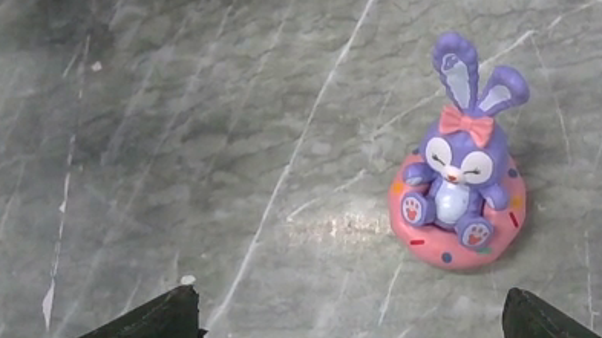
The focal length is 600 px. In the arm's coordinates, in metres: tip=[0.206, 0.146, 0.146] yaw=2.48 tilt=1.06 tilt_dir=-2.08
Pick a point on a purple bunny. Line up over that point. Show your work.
Purple bunny: at (463, 149)
Spot straight below the gripper: (442, 315)
Error right in the image: about 0.017 m
Error up in the image: about 0.064 m
Image right, in the arm's axes = (cos(yaw), sin(yaw)) = (cos(2.48), sin(2.48)) = (-0.789, 0.614)
Image up, in the arm's axes = (-sin(yaw), cos(yaw)) = (-0.614, -0.789)
Move = error right * image right + error up * image up = 0.017 * (-0.789, 0.614) + 0.064 * (-0.614, -0.789) = (-0.053, -0.040) m
Target = tip + move = (0.206, 0.146) + (-0.053, -0.040) = (0.153, 0.106) m
Length of the move = sqrt((-0.053)^2 + (-0.040)^2) = 0.066 m
Lined up to begin with (within 0.02 m)? 0.066 >= 0.02, so no
